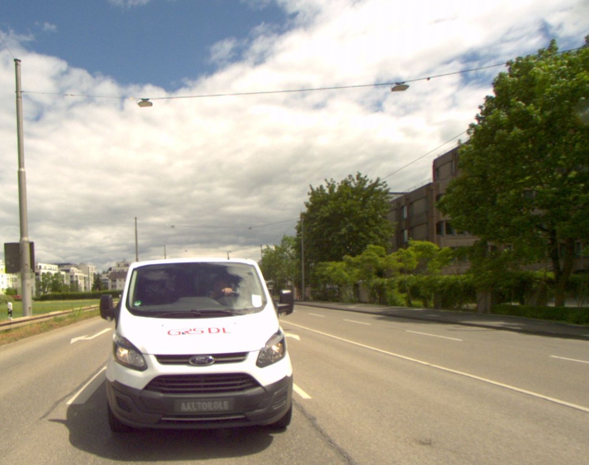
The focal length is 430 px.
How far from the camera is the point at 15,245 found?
14.8m

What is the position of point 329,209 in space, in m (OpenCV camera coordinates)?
(3.16, -2.25, 50.40)

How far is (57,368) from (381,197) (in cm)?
4691

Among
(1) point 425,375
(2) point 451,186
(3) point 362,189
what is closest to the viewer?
(1) point 425,375

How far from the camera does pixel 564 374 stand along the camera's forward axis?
9230mm

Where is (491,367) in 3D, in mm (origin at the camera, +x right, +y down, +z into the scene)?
(3854, 2839, 9831)

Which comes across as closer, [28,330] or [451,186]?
[28,330]

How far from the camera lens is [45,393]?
5998mm

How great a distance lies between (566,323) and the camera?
20860 millimetres

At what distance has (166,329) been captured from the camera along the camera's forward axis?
407 cm

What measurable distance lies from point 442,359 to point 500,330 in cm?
780

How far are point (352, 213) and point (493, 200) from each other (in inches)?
1127

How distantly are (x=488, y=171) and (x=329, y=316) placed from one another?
10.3 meters

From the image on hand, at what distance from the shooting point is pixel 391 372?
861cm

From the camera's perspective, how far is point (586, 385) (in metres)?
8.18

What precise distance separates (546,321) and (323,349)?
14.1m

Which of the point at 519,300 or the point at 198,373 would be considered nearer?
the point at 198,373

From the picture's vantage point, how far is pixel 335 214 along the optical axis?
171 ft

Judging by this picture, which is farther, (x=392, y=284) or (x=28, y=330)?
(x=392, y=284)

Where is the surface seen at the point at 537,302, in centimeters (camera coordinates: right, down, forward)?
(1299, 423, 2815)

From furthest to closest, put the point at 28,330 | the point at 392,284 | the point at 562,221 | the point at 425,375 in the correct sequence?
1. the point at 392,284
2. the point at 562,221
3. the point at 28,330
4. the point at 425,375

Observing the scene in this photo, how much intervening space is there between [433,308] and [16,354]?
82.1ft

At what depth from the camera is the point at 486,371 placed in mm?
9262
